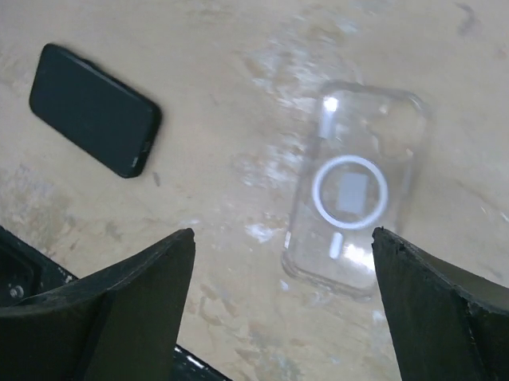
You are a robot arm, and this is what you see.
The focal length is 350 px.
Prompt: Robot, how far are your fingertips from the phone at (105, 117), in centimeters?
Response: 25.2

